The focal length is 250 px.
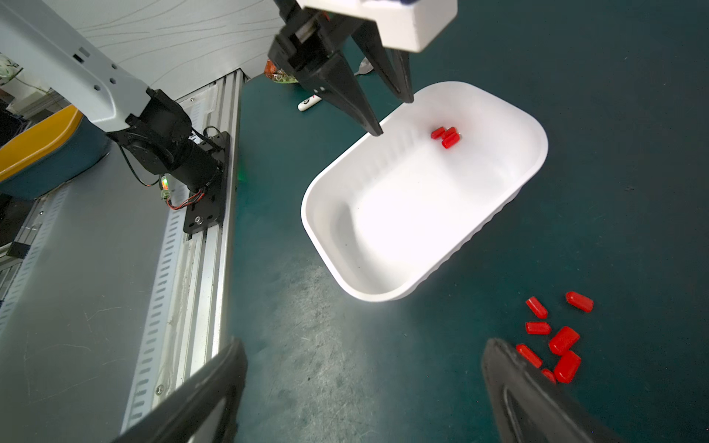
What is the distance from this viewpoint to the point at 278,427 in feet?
0.838

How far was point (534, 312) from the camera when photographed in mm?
239

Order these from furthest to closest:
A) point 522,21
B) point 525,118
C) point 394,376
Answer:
1. point 522,21
2. point 525,118
3. point 394,376

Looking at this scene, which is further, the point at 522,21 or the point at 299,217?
the point at 522,21

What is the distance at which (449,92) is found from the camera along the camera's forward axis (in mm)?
317

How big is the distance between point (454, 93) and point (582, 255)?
0.220 meters

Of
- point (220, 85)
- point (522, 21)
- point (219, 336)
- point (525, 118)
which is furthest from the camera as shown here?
point (220, 85)

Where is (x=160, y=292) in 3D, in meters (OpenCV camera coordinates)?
(-0.307, 0.110, 0.383)

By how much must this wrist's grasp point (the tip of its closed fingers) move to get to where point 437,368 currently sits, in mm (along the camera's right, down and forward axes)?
(75, 86, 146)

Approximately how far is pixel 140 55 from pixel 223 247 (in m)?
0.513

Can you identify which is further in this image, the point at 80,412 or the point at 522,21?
the point at 522,21

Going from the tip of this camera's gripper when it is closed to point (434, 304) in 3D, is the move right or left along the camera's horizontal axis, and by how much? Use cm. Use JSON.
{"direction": "right", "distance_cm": 8.0}

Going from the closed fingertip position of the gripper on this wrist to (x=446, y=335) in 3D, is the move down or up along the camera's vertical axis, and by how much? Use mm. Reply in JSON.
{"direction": "down", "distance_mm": 61}

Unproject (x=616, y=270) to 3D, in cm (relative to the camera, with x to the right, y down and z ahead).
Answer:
(24.4, 4.8, 23.6)

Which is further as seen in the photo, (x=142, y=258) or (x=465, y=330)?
(x=142, y=258)

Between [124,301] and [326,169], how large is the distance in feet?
1.280

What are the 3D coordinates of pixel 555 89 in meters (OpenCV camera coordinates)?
(0.272, -0.165, 0.346)

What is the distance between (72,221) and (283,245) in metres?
0.551

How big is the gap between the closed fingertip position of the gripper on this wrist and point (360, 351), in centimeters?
19.1

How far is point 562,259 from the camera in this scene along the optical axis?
0.829 feet

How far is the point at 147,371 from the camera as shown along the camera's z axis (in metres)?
0.329

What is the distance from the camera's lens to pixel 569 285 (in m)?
0.241

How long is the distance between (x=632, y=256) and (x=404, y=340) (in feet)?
0.757

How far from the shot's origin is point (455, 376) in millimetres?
234

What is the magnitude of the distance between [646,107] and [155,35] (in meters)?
0.854

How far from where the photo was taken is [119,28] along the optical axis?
0.518 metres

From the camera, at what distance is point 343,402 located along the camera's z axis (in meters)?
0.250
